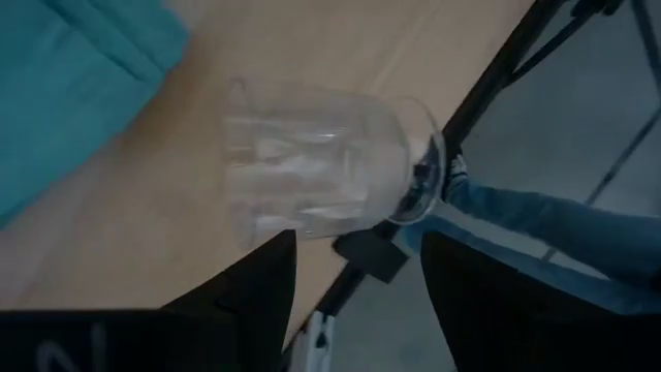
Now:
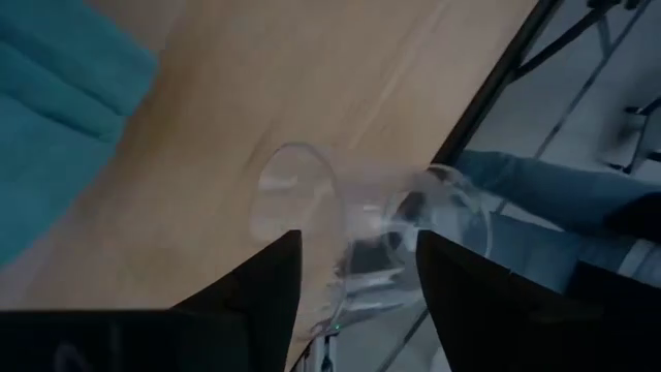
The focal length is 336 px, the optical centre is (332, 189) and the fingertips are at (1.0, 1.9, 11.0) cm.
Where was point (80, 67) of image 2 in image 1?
[135, 28]
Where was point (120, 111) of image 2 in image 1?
[160, 66]
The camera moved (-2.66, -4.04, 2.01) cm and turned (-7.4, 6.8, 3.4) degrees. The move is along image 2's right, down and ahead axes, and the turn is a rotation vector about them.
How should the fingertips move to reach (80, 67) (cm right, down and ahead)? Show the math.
In image 1: (135, 28)
Lens distortion: small
Without the rotation = (135, 28) rotated by (7.4, -6.8, -3.4) degrees = (46, -31)
Shift in y = -31 - 67 = -98 px
Pixels from centre = -31 - 189 = -220 px
Depth = (focal length · move down - pixels from centre · move ahead) / shift = (336 · (-4.04) - (-220) · 2.01) / (-98) = (-1357.44 - (-442.2)) / (-98) = -915.24 / (-98) = 9.3 cm
Right of the camera ≈ -7.1 cm
Down from the camera ≈ -3.4 cm
Offset = (right, down, depth) - fingertips = (-7.1, -3.4, 9.3) - (1.0, 1.9, 11.0) = (-8.1, -5.3, -1.7) cm
Between the fingers? no
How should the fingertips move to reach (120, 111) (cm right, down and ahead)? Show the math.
In image 1: (160, 66)
Lens distortion: small
Without the rotation = (160, 66) rotated by (7.4, -6.8, -3.4) degrees = (84, 16)
Shift in y = 16 - 111 = -95 px
Pixels from centre = 16 - 189 = -173 px
Depth = (focal length · move down - pixels from centre · move ahead) / shift = (336 · (-4.04) - (-173) · 2.01) / (-95) = (-1357.44 - (-347.73)) / (-95) = -1009.71 / (-95) = 10.6 cm
Right of the camera = (x - centre x) · depth / focal length = (120 - 332) · 10.6 / 336 = -6.7 cm
Down from the camera = (y - centre y) · depth / focal length = (111 - 189) · 10.6 / 336 = -2.5 cm
Offset = (right, down, depth) - fingertips = (-6.7, -2.5, 10.6) - (1.0, 1.9, 11.0) = (-7.7, -4.4, -0.4) cm
Between the fingers? no
